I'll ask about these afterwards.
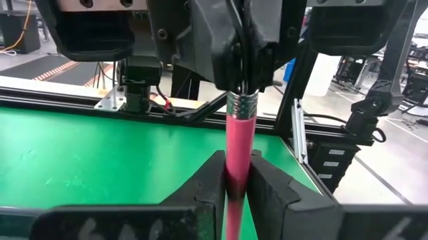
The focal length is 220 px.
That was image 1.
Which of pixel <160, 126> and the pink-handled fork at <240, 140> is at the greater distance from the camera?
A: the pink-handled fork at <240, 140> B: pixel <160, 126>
B
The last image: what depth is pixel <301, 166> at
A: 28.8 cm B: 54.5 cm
B
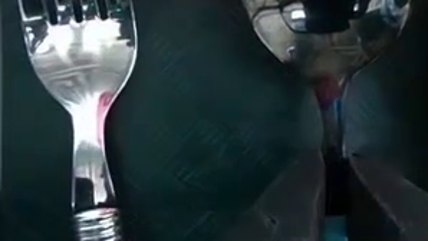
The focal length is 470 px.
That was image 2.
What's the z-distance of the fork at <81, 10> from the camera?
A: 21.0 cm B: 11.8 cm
B
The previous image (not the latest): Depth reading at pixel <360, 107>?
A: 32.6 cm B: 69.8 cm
B
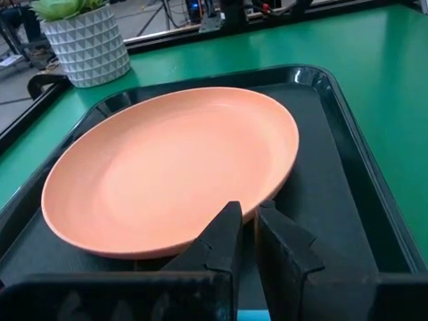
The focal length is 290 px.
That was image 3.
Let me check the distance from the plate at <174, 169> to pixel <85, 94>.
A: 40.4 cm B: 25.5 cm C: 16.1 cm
A
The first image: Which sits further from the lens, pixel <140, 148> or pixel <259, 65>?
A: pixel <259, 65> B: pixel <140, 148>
B
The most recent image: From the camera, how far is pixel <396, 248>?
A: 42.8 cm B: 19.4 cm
B
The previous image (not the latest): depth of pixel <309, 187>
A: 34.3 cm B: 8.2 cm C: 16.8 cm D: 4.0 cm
B
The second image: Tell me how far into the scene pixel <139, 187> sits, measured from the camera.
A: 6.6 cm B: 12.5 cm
B
